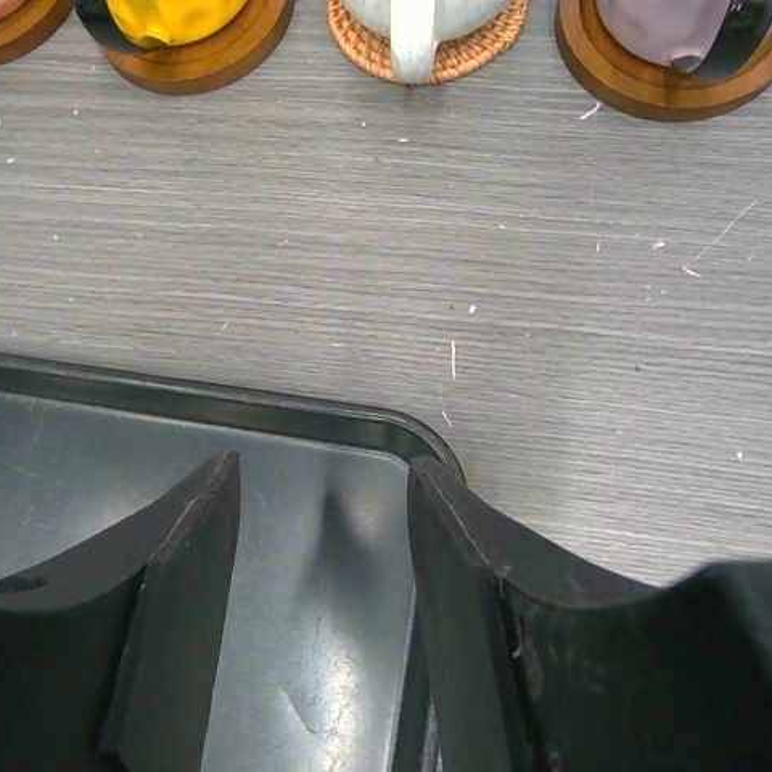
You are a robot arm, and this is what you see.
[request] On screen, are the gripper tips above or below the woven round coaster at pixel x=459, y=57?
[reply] Below
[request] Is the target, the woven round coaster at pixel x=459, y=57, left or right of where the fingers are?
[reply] Right
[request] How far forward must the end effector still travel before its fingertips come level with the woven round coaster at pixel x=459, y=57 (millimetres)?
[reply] 235mm
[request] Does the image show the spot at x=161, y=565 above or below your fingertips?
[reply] Below
